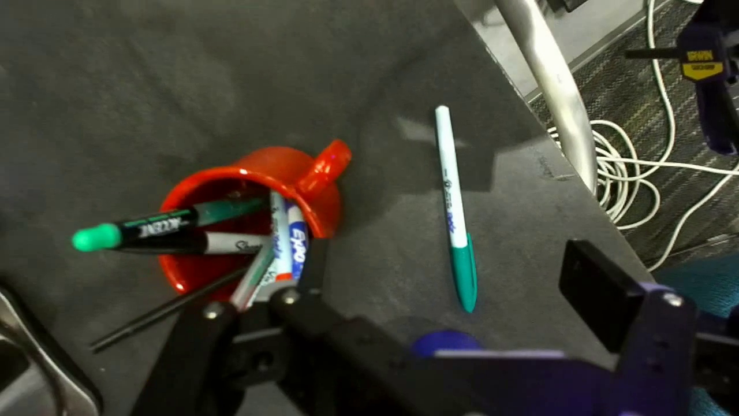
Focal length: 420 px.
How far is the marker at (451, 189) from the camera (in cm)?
29.7
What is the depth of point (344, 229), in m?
0.302
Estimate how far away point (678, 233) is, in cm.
114.1
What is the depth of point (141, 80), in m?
0.281
